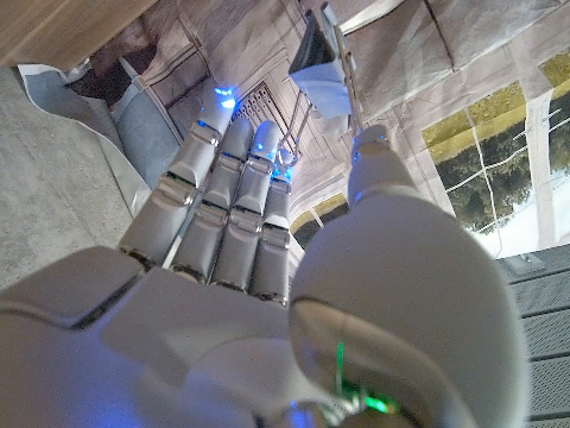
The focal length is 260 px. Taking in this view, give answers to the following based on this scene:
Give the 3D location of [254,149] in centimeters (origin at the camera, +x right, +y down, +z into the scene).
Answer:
(-1.7, -3.2, 14.0)

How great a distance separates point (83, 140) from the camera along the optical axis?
58.4 cm

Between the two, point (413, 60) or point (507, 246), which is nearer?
point (413, 60)

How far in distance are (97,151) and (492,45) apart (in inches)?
32.66

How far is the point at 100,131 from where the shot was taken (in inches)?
21.44

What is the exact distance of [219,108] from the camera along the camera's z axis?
0.126 metres

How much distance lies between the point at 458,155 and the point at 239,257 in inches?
22.72

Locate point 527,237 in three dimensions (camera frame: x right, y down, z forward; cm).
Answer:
(53.8, 5.0, 67.0)

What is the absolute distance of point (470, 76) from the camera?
51.7 centimetres

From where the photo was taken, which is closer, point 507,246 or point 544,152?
point 544,152

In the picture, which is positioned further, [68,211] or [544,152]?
[544,152]

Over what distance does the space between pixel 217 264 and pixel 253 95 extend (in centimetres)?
49.4

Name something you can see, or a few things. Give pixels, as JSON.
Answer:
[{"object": "clamp", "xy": [324, 61]}]

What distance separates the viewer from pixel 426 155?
0.566m

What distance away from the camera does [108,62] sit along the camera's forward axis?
0.575 m

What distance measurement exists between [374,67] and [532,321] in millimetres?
1427

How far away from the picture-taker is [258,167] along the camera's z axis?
13.7cm

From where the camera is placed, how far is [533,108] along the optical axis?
52.4 centimetres
